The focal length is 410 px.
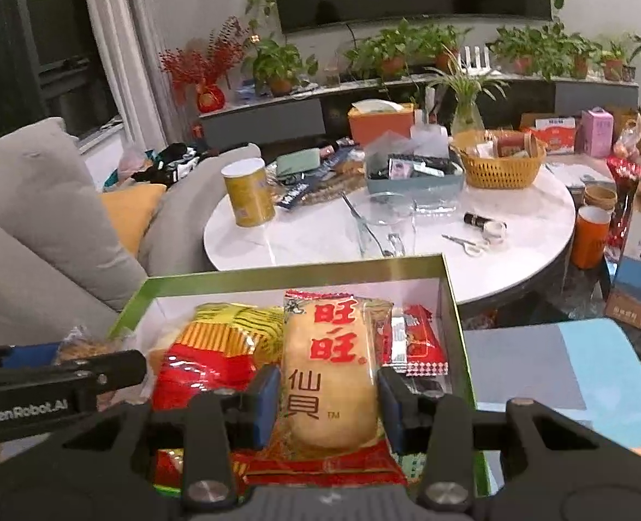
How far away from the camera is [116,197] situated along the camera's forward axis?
97.7 cm

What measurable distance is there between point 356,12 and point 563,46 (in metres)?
1.205

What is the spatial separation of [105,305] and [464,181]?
0.651m

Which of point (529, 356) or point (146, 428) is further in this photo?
point (529, 356)

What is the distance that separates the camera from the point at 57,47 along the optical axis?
146.5 centimetres

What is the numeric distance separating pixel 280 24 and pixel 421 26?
2.579ft

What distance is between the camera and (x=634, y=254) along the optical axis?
1.495ft

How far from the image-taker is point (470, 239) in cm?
62.8

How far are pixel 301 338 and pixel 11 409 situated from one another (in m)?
0.111

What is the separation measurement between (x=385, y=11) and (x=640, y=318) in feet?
6.777

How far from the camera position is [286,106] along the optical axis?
2.088 meters

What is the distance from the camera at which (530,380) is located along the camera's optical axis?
274mm

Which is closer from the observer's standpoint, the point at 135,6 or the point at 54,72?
the point at 54,72

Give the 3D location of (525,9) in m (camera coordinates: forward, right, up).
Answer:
(1.814, 1.182, 1.482)

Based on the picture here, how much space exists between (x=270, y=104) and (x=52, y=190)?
1847 millimetres

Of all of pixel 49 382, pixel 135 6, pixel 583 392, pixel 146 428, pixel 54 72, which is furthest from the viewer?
pixel 135 6

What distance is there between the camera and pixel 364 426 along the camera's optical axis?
122 millimetres

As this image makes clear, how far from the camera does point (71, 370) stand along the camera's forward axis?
14.2 cm

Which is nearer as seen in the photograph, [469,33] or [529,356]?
[529,356]

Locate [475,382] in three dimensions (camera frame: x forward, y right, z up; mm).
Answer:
(286, 119, -93)

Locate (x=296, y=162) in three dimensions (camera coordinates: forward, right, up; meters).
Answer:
(0.918, -0.055, 0.226)

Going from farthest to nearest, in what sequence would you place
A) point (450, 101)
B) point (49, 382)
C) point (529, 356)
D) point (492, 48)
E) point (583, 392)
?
point (492, 48) > point (450, 101) > point (529, 356) > point (583, 392) > point (49, 382)

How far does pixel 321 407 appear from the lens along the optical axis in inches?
4.93
